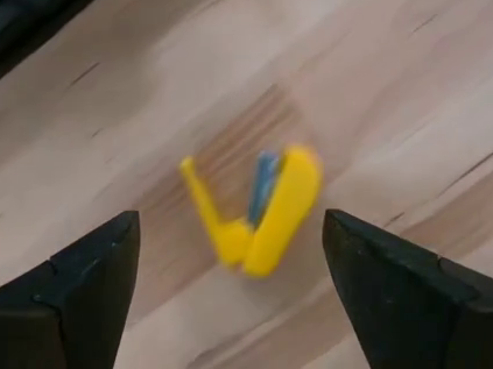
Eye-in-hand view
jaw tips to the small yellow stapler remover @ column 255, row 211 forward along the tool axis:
6 millimetres
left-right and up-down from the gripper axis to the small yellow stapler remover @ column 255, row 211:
7 millimetres to the right; 1 millimetre up
